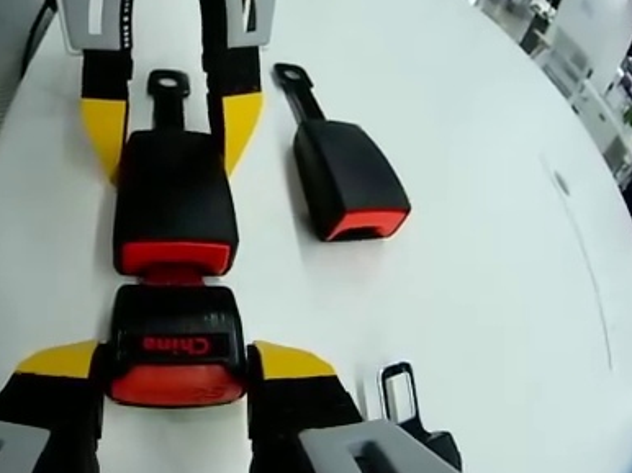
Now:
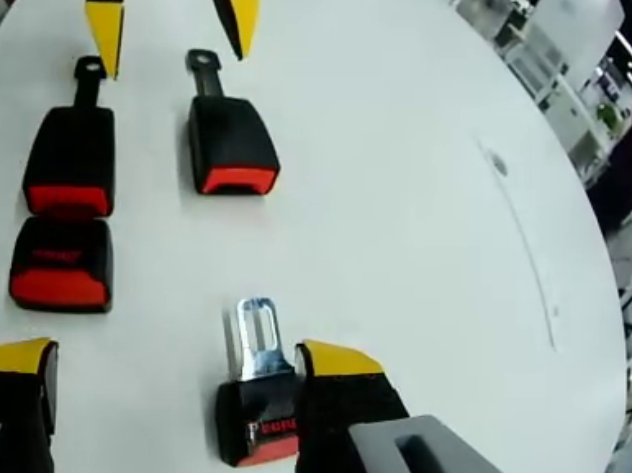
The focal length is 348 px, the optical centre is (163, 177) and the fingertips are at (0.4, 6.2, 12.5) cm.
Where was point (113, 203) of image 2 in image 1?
[232, 259]
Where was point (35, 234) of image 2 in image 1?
[138, 315]
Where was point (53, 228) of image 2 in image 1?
[165, 304]
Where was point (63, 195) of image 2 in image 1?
[169, 254]
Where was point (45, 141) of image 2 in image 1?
[132, 181]
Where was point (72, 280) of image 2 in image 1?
[199, 374]
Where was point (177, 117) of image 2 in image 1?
[280, 142]
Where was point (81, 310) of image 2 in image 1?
[208, 405]
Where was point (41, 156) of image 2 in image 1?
[131, 201]
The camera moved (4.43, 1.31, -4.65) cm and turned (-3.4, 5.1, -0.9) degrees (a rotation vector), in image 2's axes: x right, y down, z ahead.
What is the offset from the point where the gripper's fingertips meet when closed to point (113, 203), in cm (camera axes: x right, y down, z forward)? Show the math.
Match in image 1: (232, 259)
Lens distortion: small
Without the rotation = (232, 259) rotated by (3.4, -5.1, 0.9) degrees = (199, 237)
Parallax in x = 199 - 113 = 86 px
Pixels from centre = 199 - 163 = 36 px
Depth = (focal length * move right - pixels from centre * move ahead) / parallax = (348 * 4.43 - 36 * (-4.65)) / 86 = (1541.64 - (-167.4)) / 86 = 1709.04 / 86 = 19.9 cm
Right of the camera = (x - centre x) * depth / focal length = (113 - 163) * 19.9 / 348 = -2.9 cm
Down from the camera = (y - centre y) * depth / focal length = (203 - 177) * 19.9 / 348 = 1.5 cm
From the fingertips = (right, down, depth) - fingertips = (-2.9, 1.5, 19.9) - (0.4, 6.2, 12.5) = (-3.3, -4.7, 7.4) cm
Between the fingers? no
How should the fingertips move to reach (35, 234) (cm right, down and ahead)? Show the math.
Match in image 1: (138, 315)
Lens distortion: too large to triangulate
Depth by eye ≈ 16.2 cm
Right of the camera ≈ -6.3 cm
Down from the camera ≈ 2.8 cm
From the fingertips = (right, down, depth) - fingertips = (-6.3, 2.8, 16.2) - (0.4, 6.2, 12.5) = (-6.7, -3.4, 3.7) cm
Between the fingers? no
